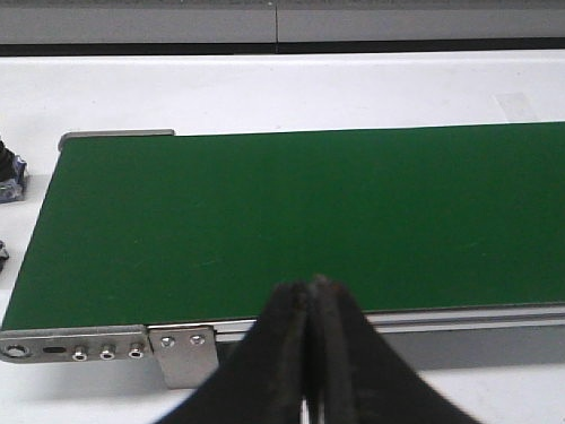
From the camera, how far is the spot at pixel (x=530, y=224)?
33.8 centimetres
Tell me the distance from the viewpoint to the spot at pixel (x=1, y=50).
57.4 centimetres
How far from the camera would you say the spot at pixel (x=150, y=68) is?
56.3 centimetres
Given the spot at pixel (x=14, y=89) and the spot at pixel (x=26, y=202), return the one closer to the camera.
the spot at pixel (x=26, y=202)
